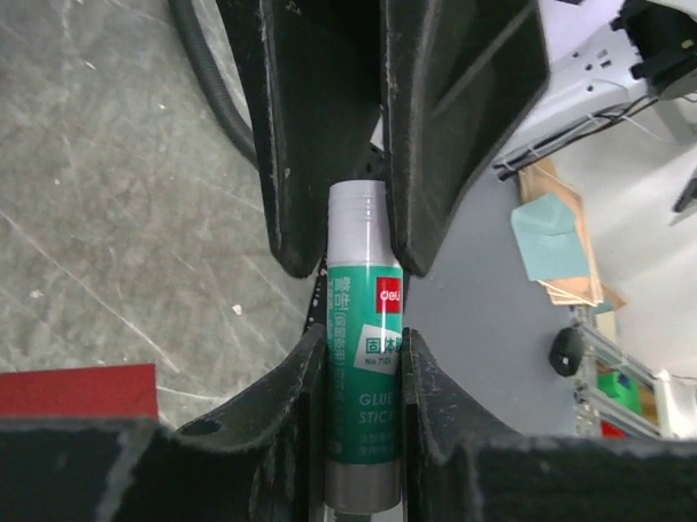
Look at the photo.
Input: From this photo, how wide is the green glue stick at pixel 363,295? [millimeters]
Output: 17 mm.
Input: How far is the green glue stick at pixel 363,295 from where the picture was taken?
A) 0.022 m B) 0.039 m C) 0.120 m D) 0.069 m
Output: C) 0.120 m
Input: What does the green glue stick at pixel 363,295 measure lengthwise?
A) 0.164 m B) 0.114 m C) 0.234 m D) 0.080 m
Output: D) 0.080 m
